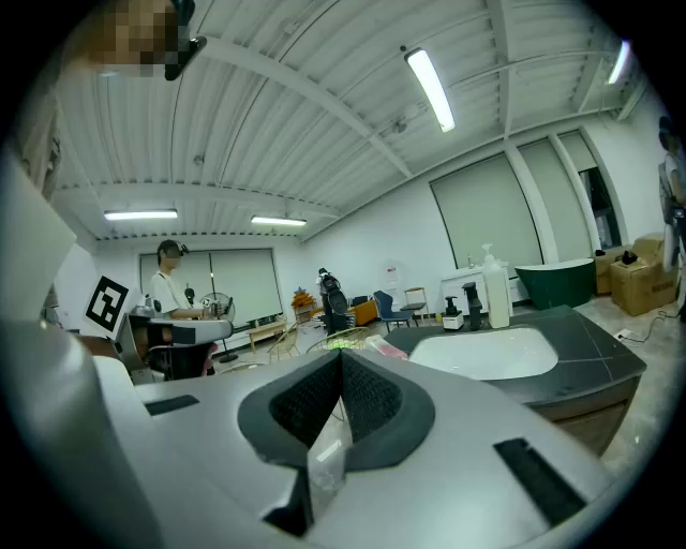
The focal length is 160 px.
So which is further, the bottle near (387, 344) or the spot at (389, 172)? The spot at (389, 172).
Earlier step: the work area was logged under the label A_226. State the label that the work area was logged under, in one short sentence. The work area was logged under the label A_226.
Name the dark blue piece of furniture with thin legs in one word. Chair
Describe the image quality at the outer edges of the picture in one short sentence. The edges fade to black and the view is curved by a fisheye lens.
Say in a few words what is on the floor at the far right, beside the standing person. Brown cardboard boxes
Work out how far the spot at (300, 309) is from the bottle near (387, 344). About 437 cm.
